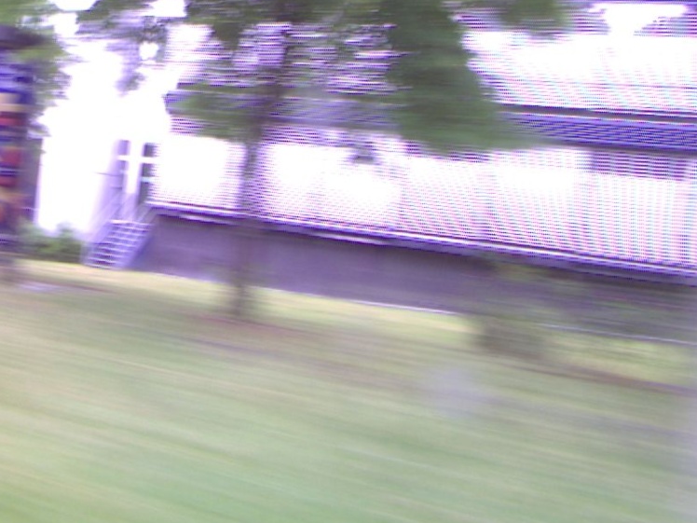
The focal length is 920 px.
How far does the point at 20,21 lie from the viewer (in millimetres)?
14425

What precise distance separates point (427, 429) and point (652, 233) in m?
21.6

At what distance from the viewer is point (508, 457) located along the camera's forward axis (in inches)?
219

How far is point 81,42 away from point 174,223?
15.9m

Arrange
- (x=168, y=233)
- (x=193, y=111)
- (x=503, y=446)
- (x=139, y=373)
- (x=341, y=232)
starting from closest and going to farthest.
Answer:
1. (x=139, y=373)
2. (x=503, y=446)
3. (x=193, y=111)
4. (x=341, y=232)
5. (x=168, y=233)

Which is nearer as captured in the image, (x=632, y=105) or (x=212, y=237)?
(x=632, y=105)

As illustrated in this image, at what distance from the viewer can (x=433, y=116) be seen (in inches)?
519

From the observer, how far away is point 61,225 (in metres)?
28.5

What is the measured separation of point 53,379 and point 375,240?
22678 millimetres

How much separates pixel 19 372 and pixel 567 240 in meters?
22.8

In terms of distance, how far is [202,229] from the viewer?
95.5ft

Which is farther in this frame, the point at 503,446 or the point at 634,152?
the point at 634,152

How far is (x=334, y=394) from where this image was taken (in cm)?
633

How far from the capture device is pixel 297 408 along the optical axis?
19.7 ft

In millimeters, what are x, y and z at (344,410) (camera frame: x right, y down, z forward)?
(-47, 926, 6070)

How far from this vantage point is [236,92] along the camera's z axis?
15.6 meters

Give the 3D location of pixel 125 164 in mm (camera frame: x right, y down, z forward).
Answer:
(-8221, -3467, 33174)

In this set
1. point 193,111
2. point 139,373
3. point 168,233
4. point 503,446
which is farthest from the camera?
point 168,233

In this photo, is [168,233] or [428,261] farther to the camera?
[168,233]

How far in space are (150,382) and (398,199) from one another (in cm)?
2221

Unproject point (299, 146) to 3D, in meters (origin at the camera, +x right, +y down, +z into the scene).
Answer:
(-1.55, -3.34, 28.02)

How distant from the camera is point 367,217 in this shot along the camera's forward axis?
2750cm

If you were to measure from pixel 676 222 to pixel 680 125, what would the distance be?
2387 millimetres
